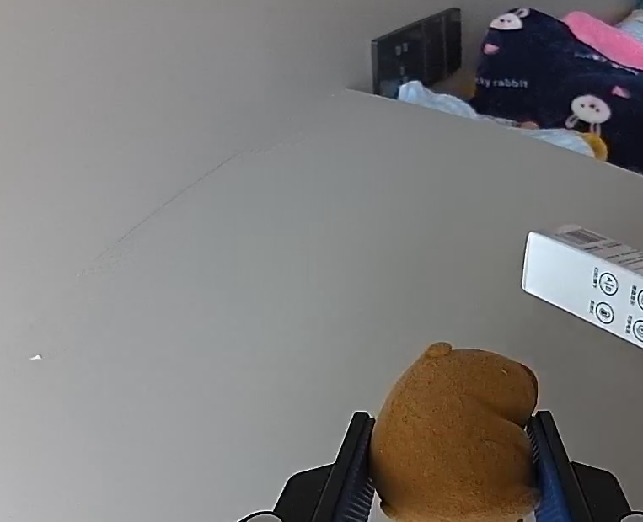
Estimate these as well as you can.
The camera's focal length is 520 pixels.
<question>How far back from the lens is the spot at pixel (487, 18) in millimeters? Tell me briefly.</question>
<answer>Close to 663 mm.</answer>
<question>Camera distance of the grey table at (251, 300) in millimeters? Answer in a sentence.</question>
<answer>The depth is 304 mm.</answer>
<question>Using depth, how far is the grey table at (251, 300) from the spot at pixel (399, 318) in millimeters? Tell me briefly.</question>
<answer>~88 mm</answer>
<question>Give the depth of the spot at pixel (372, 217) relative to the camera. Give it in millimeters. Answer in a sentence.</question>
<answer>That's 345 mm.</answer>
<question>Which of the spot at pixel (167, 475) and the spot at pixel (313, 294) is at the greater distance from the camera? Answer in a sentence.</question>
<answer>That would be the spot at pixel (313, 294).</answer>
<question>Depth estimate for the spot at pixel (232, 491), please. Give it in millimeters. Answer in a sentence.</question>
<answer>That's 218 mm.</answer>
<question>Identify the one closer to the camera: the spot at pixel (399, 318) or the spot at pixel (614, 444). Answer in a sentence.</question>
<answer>It's the spot at pixel (614, 444).</answer>
